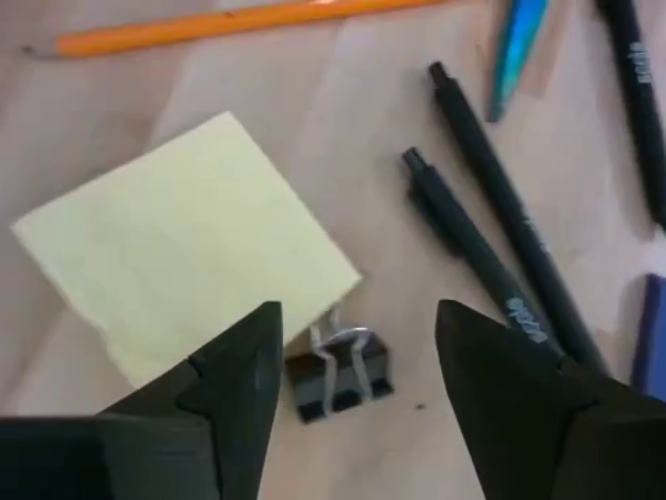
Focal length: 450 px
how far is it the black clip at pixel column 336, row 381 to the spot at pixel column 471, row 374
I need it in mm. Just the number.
61
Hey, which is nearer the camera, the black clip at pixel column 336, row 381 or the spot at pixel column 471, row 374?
spot at pixel column 471, row 374
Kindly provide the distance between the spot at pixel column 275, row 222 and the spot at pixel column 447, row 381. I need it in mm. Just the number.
76
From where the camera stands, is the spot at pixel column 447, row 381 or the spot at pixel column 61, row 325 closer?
spot at pixel column 447, row 381
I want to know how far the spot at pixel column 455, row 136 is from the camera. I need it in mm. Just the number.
168
